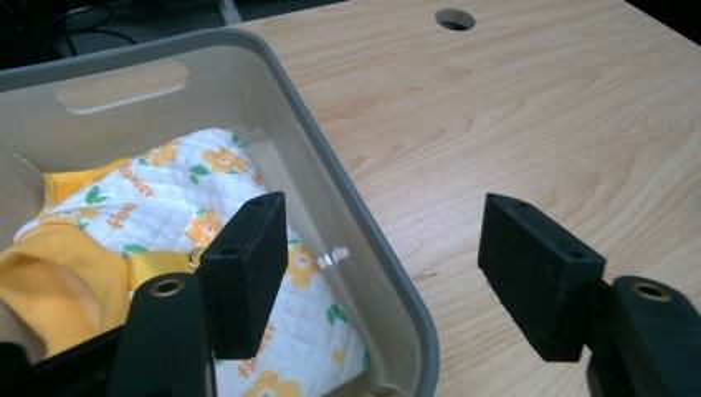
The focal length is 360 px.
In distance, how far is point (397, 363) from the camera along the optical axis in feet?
0.612

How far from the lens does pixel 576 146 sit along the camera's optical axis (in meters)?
0.328

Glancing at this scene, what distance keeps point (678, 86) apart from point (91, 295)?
1.815 ft

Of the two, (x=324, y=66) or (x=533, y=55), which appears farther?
(x=533, y=55)

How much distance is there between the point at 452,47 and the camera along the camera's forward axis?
40.4cm

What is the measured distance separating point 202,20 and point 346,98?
1429mm

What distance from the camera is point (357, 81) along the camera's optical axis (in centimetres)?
36.2

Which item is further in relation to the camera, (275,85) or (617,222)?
(617,222)

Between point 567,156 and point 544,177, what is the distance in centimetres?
3.9

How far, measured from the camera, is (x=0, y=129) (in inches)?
8.83

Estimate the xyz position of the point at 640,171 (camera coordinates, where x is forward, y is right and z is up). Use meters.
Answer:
(0.315, 0.257, 0.025)

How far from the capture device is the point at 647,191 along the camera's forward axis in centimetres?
30.3

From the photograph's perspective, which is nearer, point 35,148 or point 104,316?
point 104,316

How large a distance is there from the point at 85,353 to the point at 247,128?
0.265 meters

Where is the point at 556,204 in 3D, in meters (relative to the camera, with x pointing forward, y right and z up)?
(0.291, 0.167, -0.004)

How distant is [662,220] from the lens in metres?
0.287

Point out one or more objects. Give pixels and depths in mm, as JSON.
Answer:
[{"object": "grey bin", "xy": [376, 240], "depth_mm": 166}, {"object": "cloth", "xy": [181, 205], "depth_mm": 236}, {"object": "bare table", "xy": [511, 100], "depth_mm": 359}]

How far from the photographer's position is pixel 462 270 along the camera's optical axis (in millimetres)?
255
